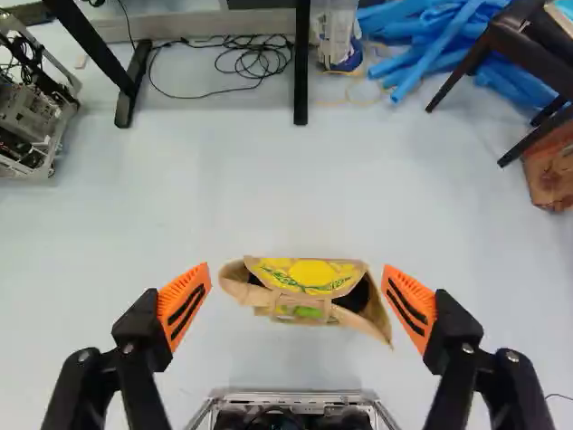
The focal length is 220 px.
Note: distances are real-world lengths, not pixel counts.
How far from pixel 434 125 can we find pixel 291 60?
0.822 meters

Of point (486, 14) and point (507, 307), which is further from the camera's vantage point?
point (486, 14)

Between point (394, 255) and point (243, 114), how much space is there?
966mm

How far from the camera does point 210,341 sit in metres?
0.804

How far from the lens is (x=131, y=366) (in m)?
0.097

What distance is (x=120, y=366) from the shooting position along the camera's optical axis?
0.318 feet

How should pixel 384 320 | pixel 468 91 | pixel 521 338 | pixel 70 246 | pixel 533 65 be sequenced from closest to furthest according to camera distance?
1. pixel 384 320
2. pixel 533 65
3. pixel 521 338
4. pixel 70 246
5. pixel 468 91

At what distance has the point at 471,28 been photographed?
993mm

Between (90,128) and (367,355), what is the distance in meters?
1.622

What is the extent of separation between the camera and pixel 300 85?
1.052 metres

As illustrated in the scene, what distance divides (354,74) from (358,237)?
2.877ft

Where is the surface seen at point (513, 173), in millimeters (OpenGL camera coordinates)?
(1070, 197, -961)

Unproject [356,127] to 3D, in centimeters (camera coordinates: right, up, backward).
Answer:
(34.2, 42.9, -106.0)

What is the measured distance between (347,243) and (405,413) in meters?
0.628

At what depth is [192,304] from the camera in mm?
152

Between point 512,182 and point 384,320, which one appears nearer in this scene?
point 384,320

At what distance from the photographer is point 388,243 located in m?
0.882

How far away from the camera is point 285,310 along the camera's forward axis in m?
0.627

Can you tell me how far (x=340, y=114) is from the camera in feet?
3.558

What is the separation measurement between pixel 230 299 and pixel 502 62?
5.727ft

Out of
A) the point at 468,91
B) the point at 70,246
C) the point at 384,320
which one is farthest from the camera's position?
the point at 468,91

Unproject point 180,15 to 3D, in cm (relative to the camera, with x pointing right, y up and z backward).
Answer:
(-55.2, 104.1, -116.5)
